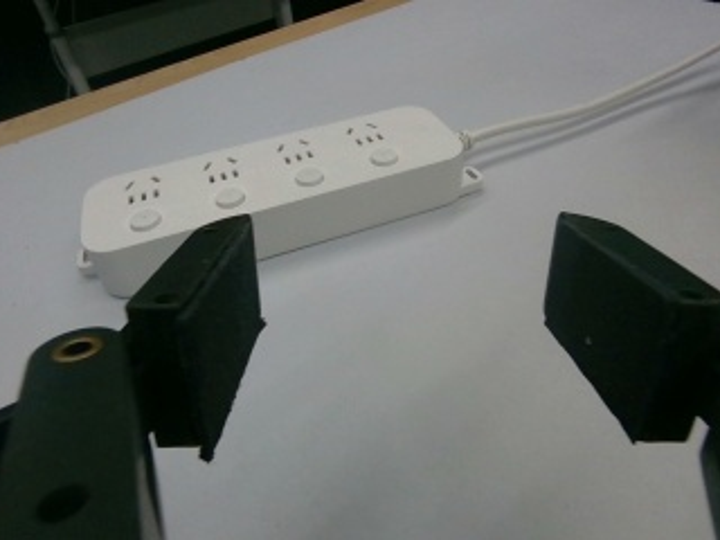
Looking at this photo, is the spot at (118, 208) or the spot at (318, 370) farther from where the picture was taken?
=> the spot at (118, 208)
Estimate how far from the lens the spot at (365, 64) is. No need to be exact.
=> about 44 cm
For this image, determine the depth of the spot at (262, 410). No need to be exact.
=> about 19 cm
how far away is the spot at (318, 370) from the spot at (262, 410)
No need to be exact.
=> about 3 cm
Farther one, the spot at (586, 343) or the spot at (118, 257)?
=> the spot at (118, 257)
